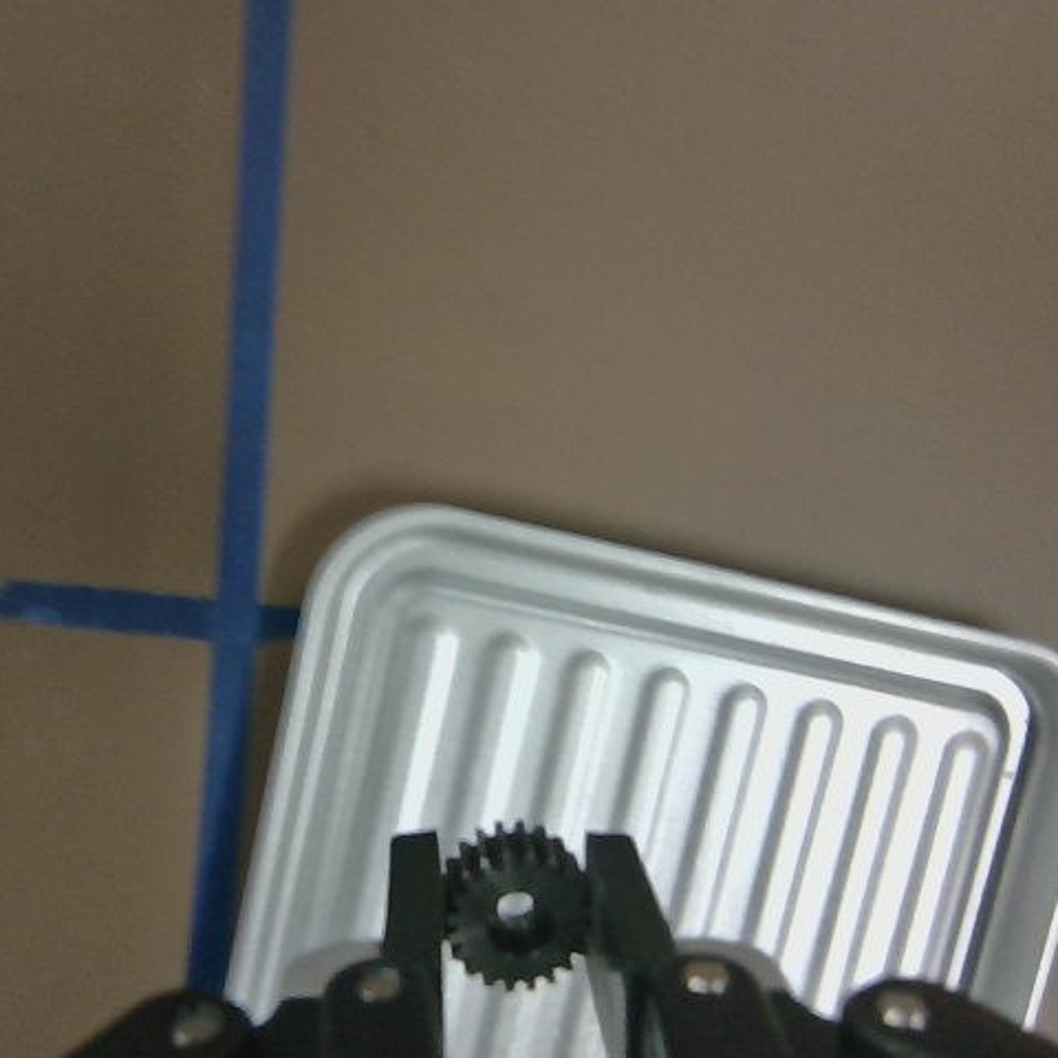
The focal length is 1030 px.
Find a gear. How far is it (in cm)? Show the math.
Position in the image: (516, 891)
Opposite edges: (517, 825), (517, 981)
Apparent span = 981 - 825 = 156 px
Real span ≈ 2.3 cm
Distance = focal length · real span / apparent span = 1030 · 2.3 / 156 = 15.2 cm
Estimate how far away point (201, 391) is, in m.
0.232
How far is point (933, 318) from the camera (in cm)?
24.9
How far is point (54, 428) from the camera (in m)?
0.230
